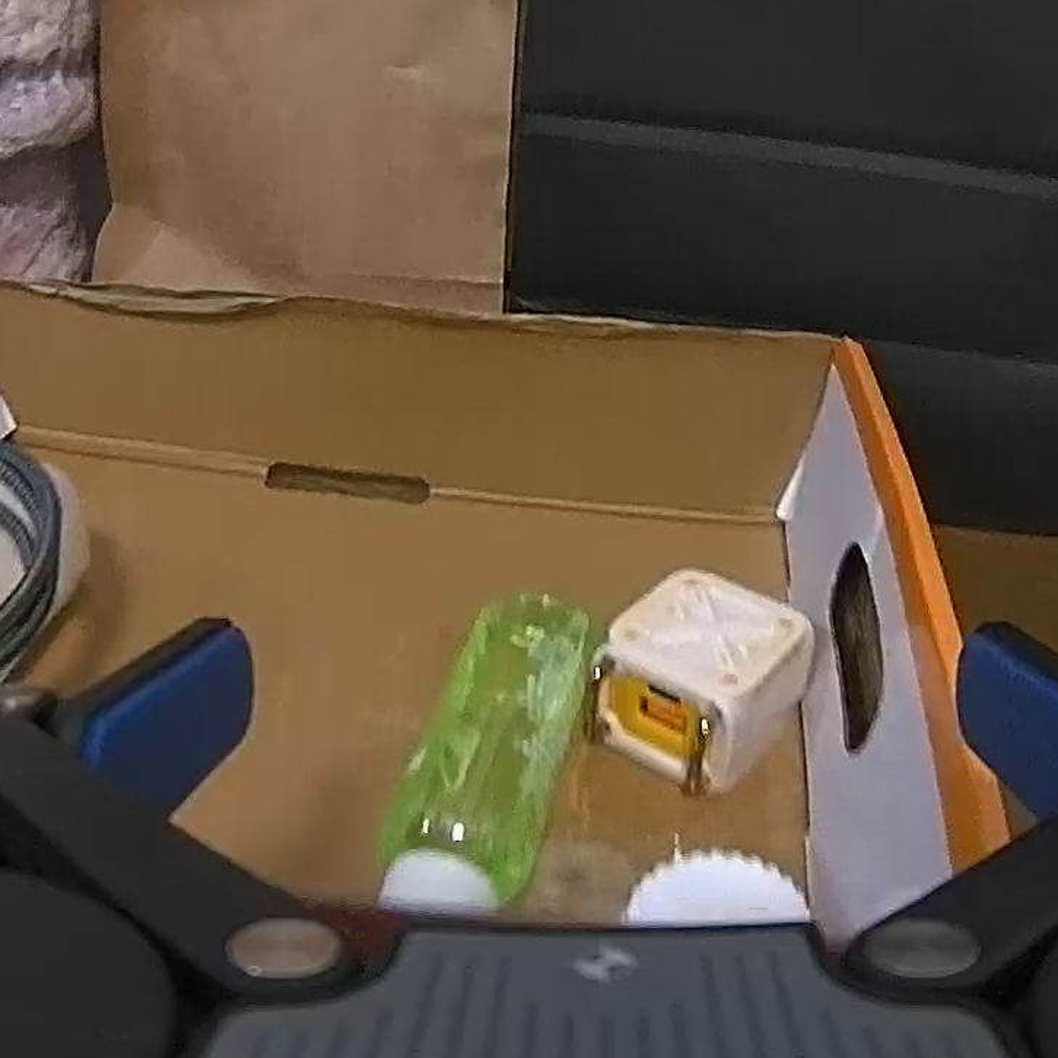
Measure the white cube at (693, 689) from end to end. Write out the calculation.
Physical size ≈ 5.1 cm
Edges: (655, 772), (741, 585)
Size in the image = √((741 − 655)² + (772 − 585)²) = 206 px
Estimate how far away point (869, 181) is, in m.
0.336
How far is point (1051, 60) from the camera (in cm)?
30.9
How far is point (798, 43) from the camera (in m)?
0.326
